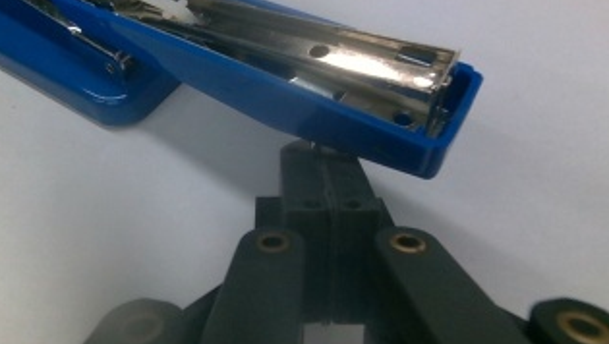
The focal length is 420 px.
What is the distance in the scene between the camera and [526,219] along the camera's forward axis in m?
0.13

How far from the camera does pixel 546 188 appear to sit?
133mm

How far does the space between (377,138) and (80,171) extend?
0.09m

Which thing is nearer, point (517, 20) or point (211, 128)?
point (211, 128)

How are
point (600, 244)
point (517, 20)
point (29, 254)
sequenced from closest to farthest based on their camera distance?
1. point (29, 254)
2. point (600, 244)
3. point (517, 20)

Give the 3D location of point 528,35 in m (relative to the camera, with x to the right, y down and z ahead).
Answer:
(0.088, -0.054, 0.169)

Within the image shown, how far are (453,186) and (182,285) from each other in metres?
0.08

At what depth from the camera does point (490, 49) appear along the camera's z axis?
0.533 feet

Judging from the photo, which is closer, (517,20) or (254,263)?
(254,263)

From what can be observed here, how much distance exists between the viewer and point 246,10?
90mm

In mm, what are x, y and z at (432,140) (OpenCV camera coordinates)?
(23, -6, 79)

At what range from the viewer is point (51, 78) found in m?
0.12

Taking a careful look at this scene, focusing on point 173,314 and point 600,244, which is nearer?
point 173,314

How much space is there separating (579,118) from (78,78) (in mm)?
165

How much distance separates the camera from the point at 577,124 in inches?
5.80

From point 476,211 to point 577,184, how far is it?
36 millimetres

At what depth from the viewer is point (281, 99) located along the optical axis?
8.2 centimetres

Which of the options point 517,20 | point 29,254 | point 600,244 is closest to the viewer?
point 29,254

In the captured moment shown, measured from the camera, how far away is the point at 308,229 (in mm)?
77

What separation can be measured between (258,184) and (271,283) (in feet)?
0.21

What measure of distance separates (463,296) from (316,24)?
57 mm

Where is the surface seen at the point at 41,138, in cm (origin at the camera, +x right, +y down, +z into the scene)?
(-8.0, -1.0, 12.2)

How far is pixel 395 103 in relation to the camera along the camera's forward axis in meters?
0.08
